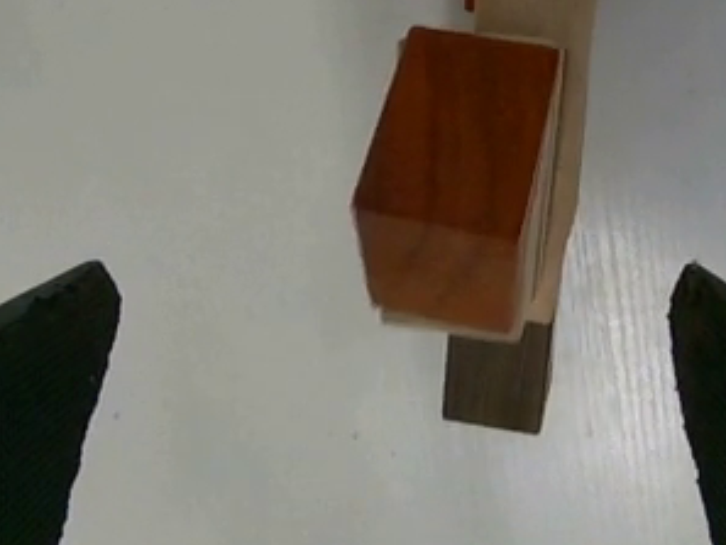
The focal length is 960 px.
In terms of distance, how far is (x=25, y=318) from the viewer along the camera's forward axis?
4.96 inches

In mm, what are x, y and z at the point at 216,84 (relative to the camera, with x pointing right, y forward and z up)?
(-47, 309, 61)

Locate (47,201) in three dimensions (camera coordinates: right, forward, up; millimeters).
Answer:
(-109, 340, 25)

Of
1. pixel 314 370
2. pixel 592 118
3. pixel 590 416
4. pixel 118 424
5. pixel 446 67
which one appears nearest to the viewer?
pixel 446 67

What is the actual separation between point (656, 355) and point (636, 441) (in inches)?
1.17

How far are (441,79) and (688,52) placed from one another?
0.395 ft

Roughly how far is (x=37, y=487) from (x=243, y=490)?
22.8 cm

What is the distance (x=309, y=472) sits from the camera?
0.34 meters

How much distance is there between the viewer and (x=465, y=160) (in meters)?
0.17

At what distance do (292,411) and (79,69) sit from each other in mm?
136

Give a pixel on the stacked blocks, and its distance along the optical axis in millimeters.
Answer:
(463,167), 172 millimeters

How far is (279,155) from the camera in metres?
0.31

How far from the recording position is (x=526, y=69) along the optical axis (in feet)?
0.58

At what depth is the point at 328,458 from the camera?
0.34 m

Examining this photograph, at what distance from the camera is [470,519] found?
33.2cm

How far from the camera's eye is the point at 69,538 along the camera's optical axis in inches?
15.01

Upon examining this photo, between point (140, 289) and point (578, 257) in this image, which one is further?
point (140, 289)

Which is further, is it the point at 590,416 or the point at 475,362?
the point at 590,416
